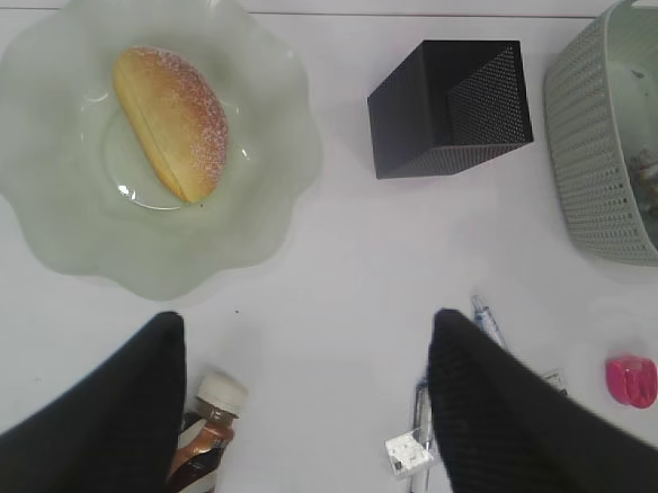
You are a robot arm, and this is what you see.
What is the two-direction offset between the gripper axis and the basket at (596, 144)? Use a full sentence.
The sideways and vertical offset from the gripper's axis to the basket at (596, 144) is 222 millimeters to the right and 37 millimeters down.
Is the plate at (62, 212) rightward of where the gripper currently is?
nope
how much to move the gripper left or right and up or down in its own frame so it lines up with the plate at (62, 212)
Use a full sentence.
In gripper coordinates, pointing the fingers straight at the plate at (62, 212) calls for a shift of 162 millimeters to the left and 66 millimeters down.
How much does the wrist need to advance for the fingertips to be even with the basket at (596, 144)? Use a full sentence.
The remaining forward travel before the fingers are even with the basket is 313 millimeters.
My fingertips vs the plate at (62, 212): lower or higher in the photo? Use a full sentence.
In the photo, the fingertips appear lower than the plate at (62, 212).
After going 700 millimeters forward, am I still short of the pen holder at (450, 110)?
nope
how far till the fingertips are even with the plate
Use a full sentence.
Along the tool axis, the plate sits beyond the tool tip by 246 millimeters.
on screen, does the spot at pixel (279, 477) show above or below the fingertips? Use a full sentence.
In the shot, the spot at pixel (279, 477) is below the fingertips.
